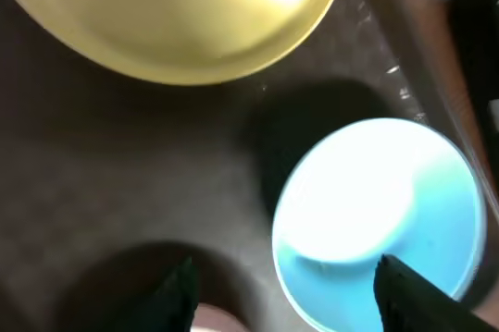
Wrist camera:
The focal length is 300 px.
Say someone nudges the light blue bowl seen at [438, 244] straight toward the middle of the picture. Would it slide right or left?
Answer: left
Panning which way, right or left, would be sensible if you want the round yellow plate seen at [170, 41] centred in the shot?
Answer: left
If we cropped this photo down to only its right half, would the part of the round yellow plate seen at [170, 41] still be in it?
Answer: no
